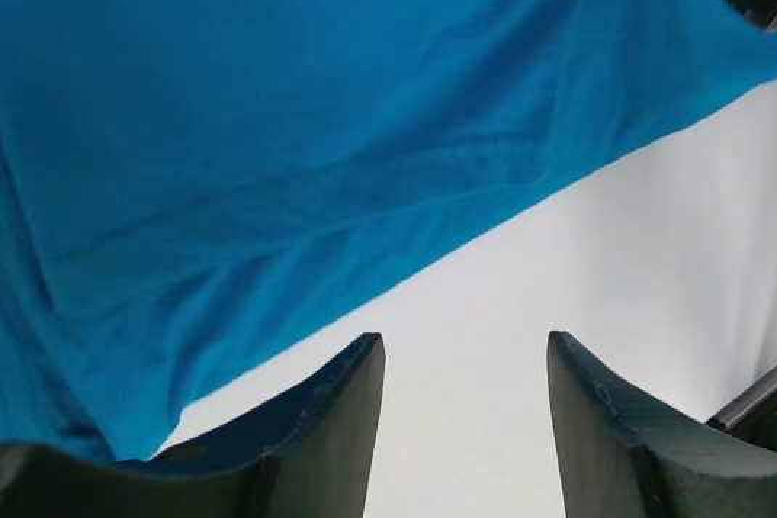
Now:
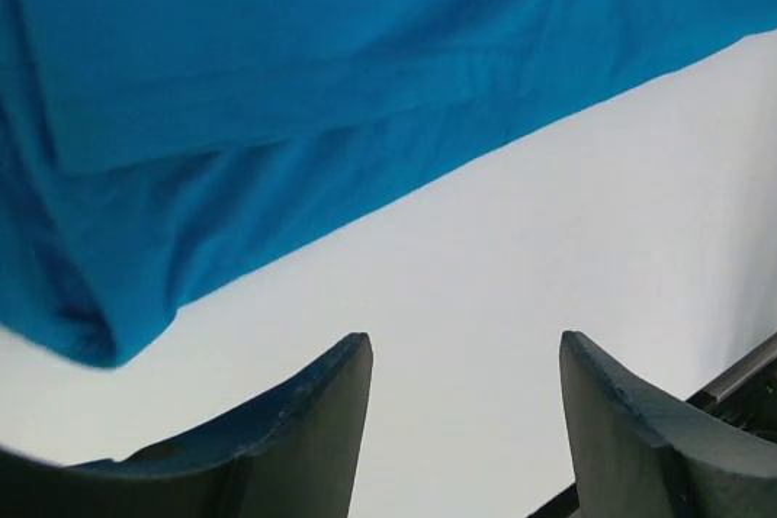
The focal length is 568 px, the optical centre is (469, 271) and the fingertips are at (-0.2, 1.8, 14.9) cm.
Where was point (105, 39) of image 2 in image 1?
[97, 186]
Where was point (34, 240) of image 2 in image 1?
[36, 364]
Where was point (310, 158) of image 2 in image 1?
[309, 258]
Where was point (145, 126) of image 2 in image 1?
[140, 260]
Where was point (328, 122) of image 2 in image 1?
[327, 226]
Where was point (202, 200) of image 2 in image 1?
[201, 313]
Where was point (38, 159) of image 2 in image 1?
[35, 306]
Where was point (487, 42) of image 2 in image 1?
[491, 130]
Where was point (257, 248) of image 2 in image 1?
[259, 347]
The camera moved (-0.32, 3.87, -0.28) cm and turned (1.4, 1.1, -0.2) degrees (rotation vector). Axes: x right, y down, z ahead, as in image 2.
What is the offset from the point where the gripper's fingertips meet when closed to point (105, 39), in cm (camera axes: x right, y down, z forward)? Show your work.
Match in image 1: (97, 186)
Lens distortion: small
With the camera's turn undone = (97, 186) rotated by (-1.4, -1.1, 0.2) degrees = (83, 198)
Shift in y = 198 - 39 = 159 px
Pixels from centre = 198 - 271 = -73 px
Depth = (focal length * move down - pixels from centre * move ahead) / shift = (568 * 3.87 - (-73) * (-0.28)) / 159 = (2198.16 - 20.44) / 159 = 2177.72 / 159 = 13.7 cm
Right of the camera = (x - centre x) * depth / focal length = (105 - 469) * 13.7 / 568 = -8.8 cm
Down from the camera = (y - centre y) * depth / focal length = (39 - 271) * 13.7 / 568 = -5.6 cm
From the fingertips = (right, down, depth) - fingertips = (-8.8, -5.6, 13.7) - (-0.2, 1.8, 14.9) = (-8.6, -7.4, -1.2) cm
Between the fingers? no
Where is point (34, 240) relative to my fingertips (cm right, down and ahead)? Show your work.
Match in image 1: (36, 364)
Lens distortion: small
With the camera's turn undone = (36, 364) rotated by (-1.4, -1.1, 0.2) degrees = (16, 378)
Shift in y = 378 - 240 = 138 px
Pixels from centre = 378 - 271 = 107 px
Depth = (focal length * move down - pixels from centre * move ahead) / shift = (568 * 3.87 - 107 * (-0.28)) / 138 = (2198.16 - (-29.96)) / 138 = 2228.12 / 138 = 16.1 cm
Right of the camera: about -12.5 cm
Down from the camera: about -0.9 cm
From the fingertips = (right, down, depth) - fingertips = (-12.5, -0.9, 16.1) - (-0.2, 1.8, 14.9) = (-12.3, -2.7, 1.2) cm
Between the fingers? no
